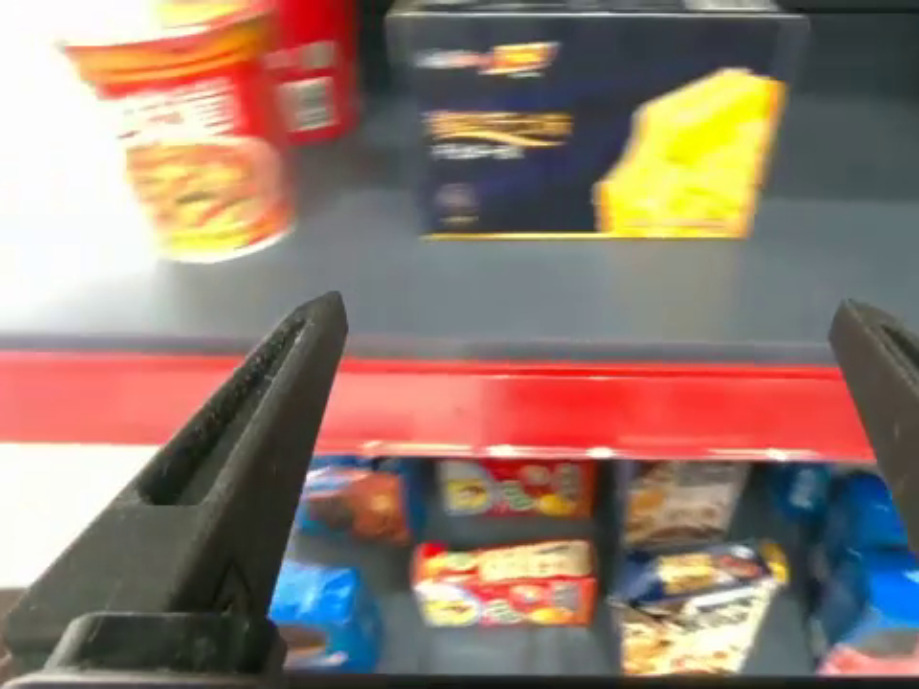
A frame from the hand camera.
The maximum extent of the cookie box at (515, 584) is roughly 6.0 inches.
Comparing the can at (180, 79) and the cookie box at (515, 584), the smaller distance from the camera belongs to the can.
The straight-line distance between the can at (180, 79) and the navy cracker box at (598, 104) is 6.5 inches.
